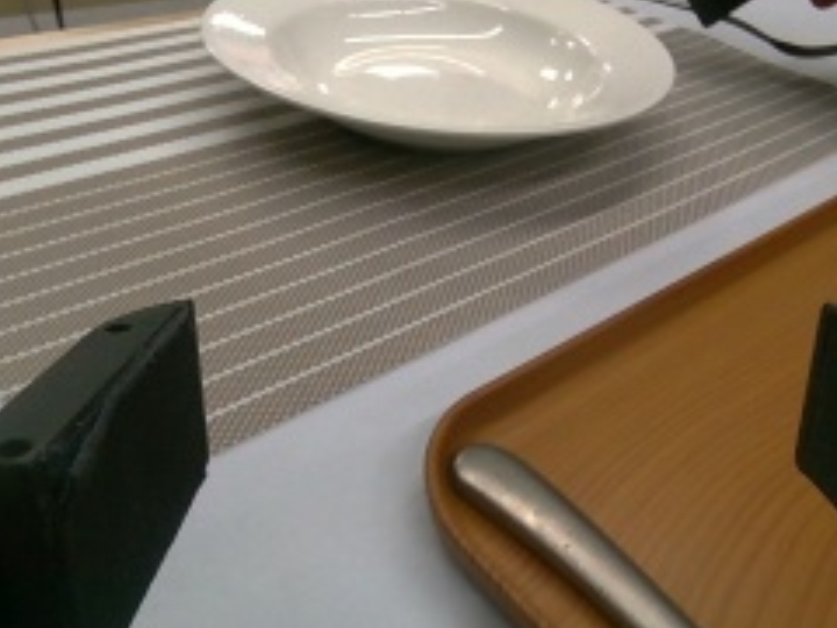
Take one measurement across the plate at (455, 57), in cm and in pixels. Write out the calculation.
Actual size ≈ 20.2 cm
Edges: (202, 32), (671, 79)
Size in the image = √((671 - 202)² + (79 - 32)²) = 471 px
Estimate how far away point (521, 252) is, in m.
0.277
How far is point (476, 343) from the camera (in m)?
0.237
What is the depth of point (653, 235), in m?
0.296
